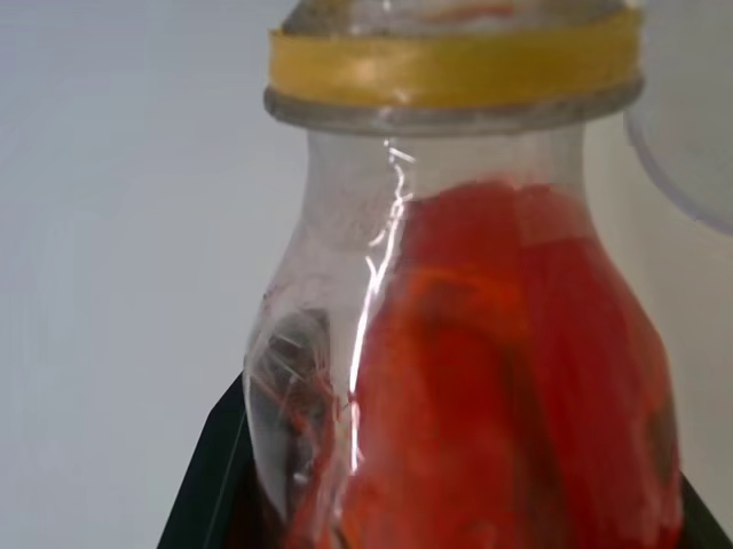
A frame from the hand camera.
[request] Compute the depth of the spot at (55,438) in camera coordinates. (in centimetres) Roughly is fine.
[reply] 26 centimetres
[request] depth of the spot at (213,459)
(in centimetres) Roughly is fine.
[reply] 6 centimetres
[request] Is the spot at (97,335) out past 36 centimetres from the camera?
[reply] no
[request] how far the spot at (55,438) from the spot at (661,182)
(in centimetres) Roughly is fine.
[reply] 38 centimetres
